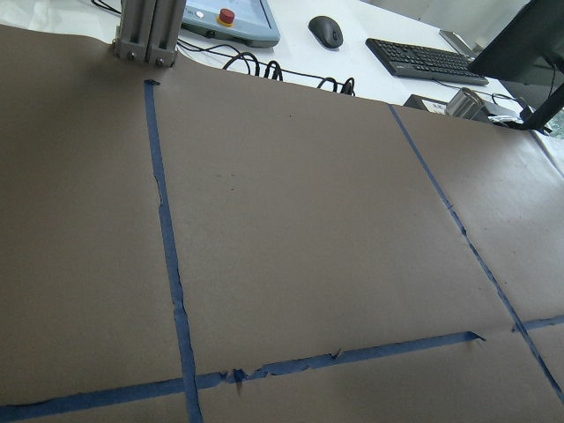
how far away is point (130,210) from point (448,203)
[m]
0.431 metres

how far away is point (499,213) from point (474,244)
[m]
0.115 metres

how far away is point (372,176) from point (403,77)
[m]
0.623 metres

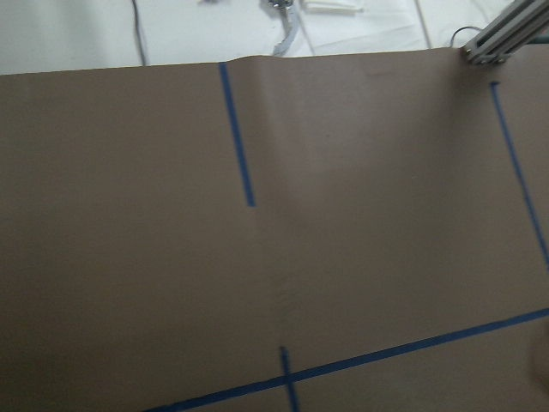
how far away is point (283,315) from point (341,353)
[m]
0.084 metres

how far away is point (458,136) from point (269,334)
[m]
0.380 metres

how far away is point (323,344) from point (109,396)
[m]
0.243 metres

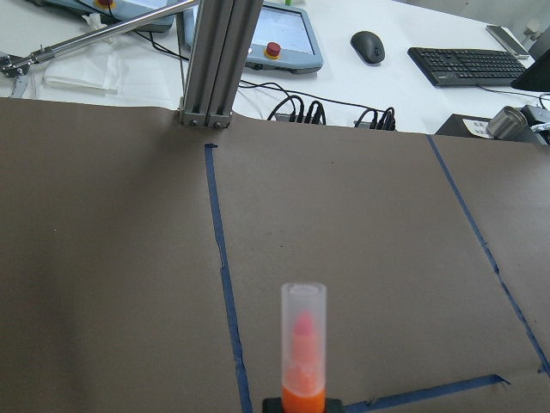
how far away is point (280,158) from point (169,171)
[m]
0.157 metres

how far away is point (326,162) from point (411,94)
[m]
0.501 metres

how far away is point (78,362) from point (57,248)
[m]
0.117 metres

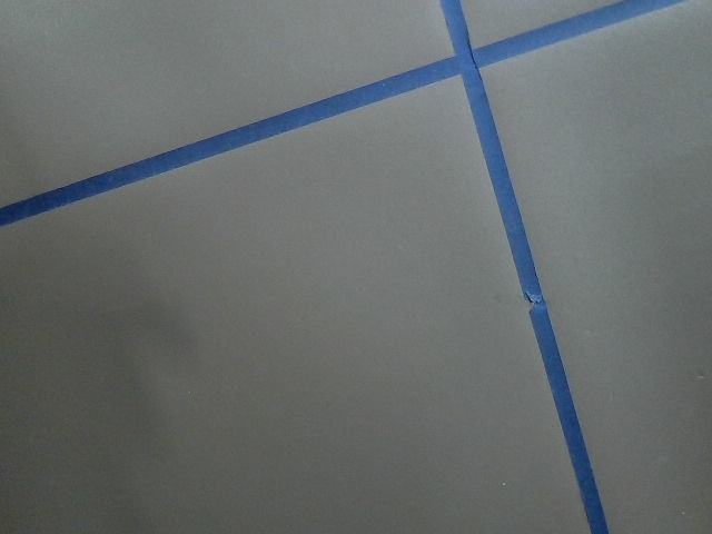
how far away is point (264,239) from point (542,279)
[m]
0.157 metres

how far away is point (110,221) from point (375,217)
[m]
0.150 metres

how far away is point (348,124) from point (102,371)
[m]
0.202 metres

